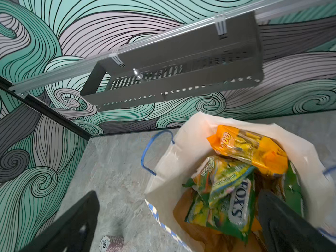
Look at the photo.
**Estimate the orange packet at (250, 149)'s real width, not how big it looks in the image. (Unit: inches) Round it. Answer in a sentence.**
It's about 3 inches across.

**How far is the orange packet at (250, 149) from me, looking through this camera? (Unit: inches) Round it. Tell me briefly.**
Around 14 inches.

